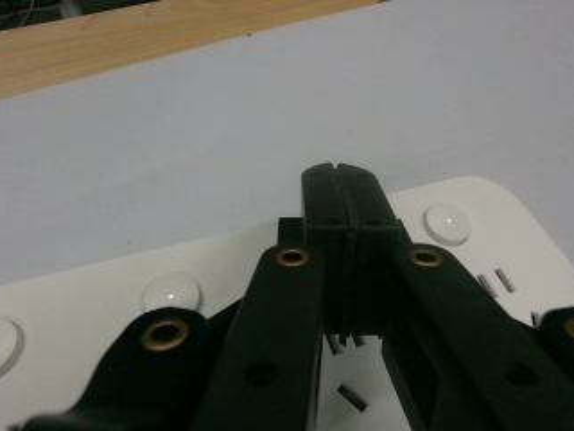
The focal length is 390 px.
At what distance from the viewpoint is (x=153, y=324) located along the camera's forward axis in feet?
0.206

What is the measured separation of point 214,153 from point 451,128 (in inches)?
4.81

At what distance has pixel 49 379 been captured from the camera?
0.295 ft

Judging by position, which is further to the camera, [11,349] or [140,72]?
[140,72]

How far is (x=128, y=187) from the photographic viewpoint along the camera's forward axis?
6.52 inches

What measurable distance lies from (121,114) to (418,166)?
14.4 centimetres

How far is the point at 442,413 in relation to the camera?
2.22 inches

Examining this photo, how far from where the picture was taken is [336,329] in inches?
3.36

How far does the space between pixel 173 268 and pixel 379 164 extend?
113 millimetres

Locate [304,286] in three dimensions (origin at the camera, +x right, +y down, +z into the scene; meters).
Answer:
(0.003, 0.012, 0.067)

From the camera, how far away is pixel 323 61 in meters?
0.227

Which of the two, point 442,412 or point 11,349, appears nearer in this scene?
point 442,412

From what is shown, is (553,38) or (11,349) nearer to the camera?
(11,349)

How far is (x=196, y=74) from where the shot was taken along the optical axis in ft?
0.692

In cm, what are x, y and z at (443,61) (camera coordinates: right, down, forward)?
(9.8, -9.5, 23.6)

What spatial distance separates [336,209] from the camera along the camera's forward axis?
0.088 meters

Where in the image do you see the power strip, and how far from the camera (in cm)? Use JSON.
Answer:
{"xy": [61, 311], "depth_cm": 9.9}

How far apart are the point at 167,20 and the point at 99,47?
5.1 centimetres
